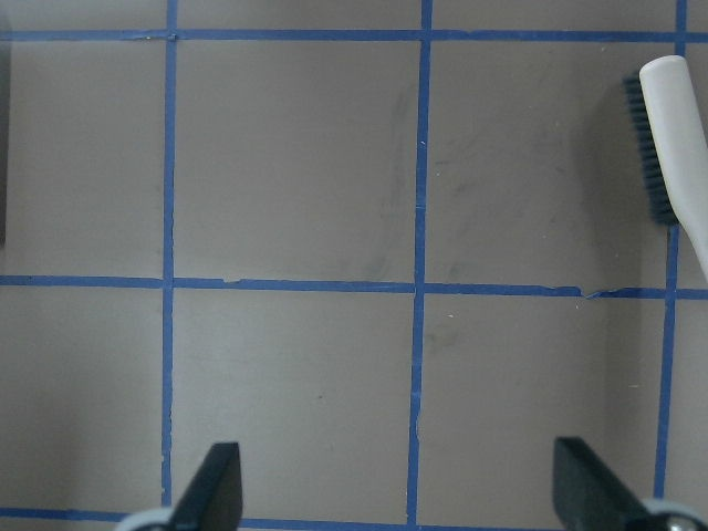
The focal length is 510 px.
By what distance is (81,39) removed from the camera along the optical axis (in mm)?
494

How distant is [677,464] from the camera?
493mm

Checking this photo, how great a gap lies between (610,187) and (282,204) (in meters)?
0.31

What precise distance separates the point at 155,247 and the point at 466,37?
0.36m

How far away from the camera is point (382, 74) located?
48.5 cm

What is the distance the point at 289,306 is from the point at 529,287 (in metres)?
0.23

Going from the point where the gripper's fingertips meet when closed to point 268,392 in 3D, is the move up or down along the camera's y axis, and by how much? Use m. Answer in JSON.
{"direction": "down", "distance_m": 0.068}

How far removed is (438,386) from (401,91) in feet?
0.94

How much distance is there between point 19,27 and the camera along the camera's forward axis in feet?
1.63

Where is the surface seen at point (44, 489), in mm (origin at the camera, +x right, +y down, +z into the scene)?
(-321, 231, 516)

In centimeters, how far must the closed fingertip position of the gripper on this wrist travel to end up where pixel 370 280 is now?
33.8

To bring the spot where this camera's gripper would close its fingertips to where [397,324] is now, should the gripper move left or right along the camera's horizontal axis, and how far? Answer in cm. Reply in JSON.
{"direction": "right", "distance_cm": 2.5}

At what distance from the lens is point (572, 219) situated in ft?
1.59

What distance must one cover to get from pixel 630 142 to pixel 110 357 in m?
0.54

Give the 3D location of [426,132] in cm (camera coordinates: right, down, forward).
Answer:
(6.2, -12.4, 48.6)

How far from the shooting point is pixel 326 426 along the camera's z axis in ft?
1.65

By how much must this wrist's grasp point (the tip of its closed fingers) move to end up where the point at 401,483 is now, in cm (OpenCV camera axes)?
(2.9, 15.8, 34.3)

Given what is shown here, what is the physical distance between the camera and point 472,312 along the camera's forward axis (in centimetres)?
49.4

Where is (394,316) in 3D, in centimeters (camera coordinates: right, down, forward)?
(3.3, 5.3, 49.5)

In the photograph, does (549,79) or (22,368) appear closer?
(549,79)

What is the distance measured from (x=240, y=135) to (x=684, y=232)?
17.02 inches

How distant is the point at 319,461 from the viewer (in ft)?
1.65

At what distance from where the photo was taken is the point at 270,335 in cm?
50.0

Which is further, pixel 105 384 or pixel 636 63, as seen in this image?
pixel 105 384
